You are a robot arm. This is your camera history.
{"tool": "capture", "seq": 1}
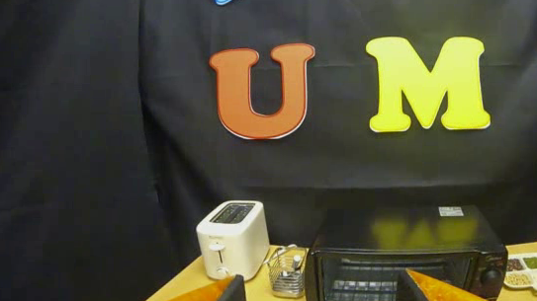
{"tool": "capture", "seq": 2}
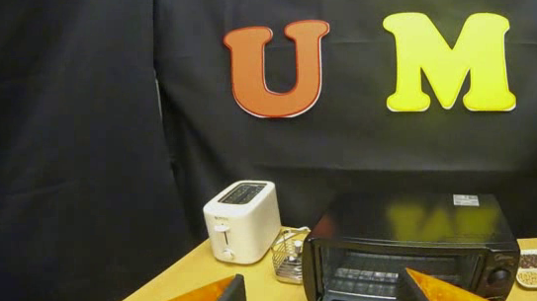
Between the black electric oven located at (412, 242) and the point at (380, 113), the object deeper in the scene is the point at (380, 113).
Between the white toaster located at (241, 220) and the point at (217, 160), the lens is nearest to the white toaster located at (241, 220).
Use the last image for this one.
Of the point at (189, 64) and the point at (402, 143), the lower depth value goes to the point at (402, 143).
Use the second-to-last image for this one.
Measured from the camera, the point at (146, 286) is 0.861 meters away.
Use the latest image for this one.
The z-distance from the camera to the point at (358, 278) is 0.498 meters.
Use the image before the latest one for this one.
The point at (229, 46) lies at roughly 0.874 meters from the camera.
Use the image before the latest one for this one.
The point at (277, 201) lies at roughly 0.863 meters from the camera.
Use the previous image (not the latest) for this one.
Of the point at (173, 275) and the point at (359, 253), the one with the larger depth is the point at (173, 275).
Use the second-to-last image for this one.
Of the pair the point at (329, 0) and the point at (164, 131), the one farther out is the point at (164, 131).
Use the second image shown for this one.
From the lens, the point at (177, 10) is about 0.842 meters away.
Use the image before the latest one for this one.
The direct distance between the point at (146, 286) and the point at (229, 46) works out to 0.870 meters.
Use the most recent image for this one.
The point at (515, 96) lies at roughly 0.574 meters from the camera.
